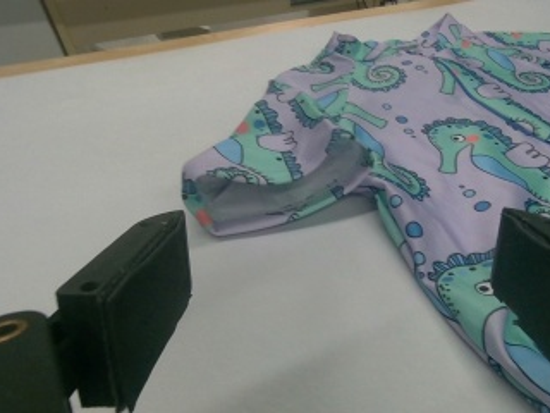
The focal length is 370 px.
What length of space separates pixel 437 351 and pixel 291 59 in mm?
291

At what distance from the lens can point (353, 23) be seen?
42.1cm

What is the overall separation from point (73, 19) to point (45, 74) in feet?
3.494

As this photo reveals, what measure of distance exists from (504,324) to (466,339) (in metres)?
0.015

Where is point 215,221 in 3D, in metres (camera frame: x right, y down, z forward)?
(-0.029, 0.007, 0.191)

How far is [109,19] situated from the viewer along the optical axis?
4.084ft

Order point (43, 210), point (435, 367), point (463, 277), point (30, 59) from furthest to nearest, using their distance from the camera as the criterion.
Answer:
point (30, 59) > point (43, 210) > point (463, 277) > point (435, 367)

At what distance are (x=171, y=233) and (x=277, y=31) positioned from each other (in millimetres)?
391

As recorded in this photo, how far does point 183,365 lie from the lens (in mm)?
143

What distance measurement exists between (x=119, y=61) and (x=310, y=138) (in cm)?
25.8

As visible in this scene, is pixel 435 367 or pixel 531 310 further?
pixel 435 367

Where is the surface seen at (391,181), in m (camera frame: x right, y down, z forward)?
(0.066, -0.014, 0.207)

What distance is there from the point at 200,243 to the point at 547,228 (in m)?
0.147

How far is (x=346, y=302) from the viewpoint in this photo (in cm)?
15.7

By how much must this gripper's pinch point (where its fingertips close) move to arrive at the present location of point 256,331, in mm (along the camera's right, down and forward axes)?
(-25, 42, 38)

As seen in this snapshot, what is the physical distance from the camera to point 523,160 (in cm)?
21.5

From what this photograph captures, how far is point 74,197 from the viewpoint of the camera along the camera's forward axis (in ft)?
0.725

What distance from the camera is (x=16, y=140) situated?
0.889 feet

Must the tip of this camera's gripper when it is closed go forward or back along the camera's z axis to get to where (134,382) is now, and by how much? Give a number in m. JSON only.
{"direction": "back", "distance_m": 0.042}

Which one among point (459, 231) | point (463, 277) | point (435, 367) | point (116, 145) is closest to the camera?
point (435, 367)

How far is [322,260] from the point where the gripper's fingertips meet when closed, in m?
0.064

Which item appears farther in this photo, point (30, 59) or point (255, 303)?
point (30, 59)

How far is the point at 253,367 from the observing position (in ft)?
0.458

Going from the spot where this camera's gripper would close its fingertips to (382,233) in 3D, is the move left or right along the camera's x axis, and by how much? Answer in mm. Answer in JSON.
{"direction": "right", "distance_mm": 36}

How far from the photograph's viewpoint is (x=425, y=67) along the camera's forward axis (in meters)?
0.310

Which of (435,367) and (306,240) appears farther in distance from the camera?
(306,240)

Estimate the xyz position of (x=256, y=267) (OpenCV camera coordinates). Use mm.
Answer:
(-8, 28, 174)
